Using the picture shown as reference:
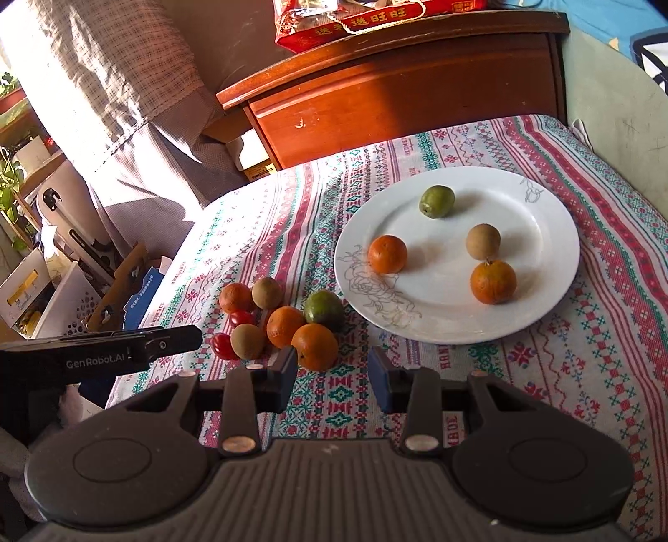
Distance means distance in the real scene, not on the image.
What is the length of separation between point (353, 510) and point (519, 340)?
0.564 feet

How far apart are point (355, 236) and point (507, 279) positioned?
14.4cm

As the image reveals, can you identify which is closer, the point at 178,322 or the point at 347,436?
the point at 347,436

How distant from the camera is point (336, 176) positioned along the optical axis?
391 millimetres

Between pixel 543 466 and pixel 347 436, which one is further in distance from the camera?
pixel 347 436

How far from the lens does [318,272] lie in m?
0.282

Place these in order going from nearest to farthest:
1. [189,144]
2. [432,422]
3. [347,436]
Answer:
[432,422] → [347,436] → [189,144]

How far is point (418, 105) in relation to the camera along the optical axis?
0.350 m

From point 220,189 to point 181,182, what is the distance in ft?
0.295

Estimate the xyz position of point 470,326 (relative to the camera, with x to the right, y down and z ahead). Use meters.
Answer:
(0.086, 0.028, 0.176)

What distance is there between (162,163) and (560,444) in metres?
0.669

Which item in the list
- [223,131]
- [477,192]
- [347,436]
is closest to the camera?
[347,436]

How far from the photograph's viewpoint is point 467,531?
33 millimetres

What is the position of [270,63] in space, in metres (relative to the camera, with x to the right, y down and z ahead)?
(-0.160, -0.583, 0.677)

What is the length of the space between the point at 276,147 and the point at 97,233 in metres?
0.606

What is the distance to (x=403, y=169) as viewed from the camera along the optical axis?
1.136 ft

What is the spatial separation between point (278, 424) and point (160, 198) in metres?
0.572

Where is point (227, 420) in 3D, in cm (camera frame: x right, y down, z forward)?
(-2.4, 3.3, 6.5)

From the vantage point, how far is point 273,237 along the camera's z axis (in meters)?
0.351

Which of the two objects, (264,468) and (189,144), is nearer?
(264,468)

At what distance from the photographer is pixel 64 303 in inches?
20.43

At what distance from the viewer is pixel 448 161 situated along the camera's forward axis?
0.329 meters

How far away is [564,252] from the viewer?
0.580ft
